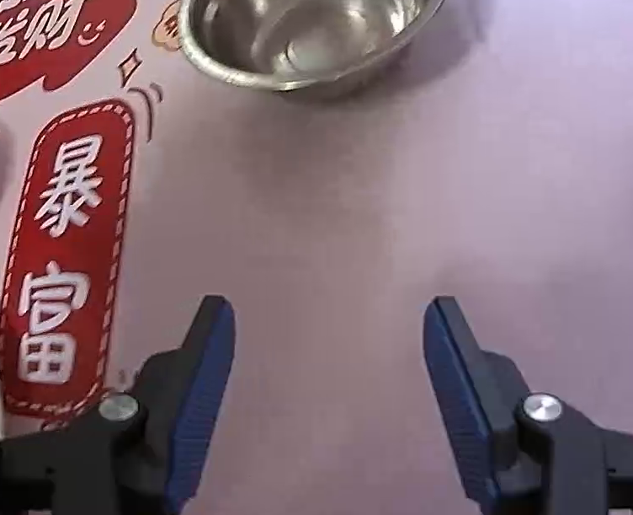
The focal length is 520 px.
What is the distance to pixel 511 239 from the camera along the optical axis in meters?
0.220

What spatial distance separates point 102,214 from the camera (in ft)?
0.933

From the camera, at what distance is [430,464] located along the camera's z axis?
0.643ft

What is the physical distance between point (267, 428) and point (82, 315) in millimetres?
123

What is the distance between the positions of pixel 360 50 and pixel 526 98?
0.328ft

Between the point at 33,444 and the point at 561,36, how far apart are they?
0.985ft

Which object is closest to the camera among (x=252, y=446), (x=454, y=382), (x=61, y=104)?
(x=454, y=382)

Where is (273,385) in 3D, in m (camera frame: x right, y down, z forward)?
(-0.019, 0.058, 0.225)

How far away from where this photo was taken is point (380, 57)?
0.214 metres

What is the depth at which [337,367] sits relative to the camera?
221 millimetres

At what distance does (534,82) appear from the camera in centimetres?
24.3

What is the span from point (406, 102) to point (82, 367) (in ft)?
0.734

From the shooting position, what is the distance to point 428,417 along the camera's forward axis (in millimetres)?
203

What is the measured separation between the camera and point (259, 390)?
8.88 inches

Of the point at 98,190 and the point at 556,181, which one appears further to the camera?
the point at 98,190

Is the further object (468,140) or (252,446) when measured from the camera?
(468,140)

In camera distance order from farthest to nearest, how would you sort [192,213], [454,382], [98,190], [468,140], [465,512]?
1. [98,190]
2. [192,213]
3. [468,140]
4. [465,512]
5. [454,382]

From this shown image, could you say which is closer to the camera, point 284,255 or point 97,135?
point 284,255

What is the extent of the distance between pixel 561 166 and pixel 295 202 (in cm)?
13.3

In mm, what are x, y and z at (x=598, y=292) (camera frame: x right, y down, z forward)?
(122, 19, 201)

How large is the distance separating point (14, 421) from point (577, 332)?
11.57 inches

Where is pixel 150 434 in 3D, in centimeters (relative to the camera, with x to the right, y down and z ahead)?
(-2.8, 3.0, 8.0)

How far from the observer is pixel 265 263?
0.247 meters
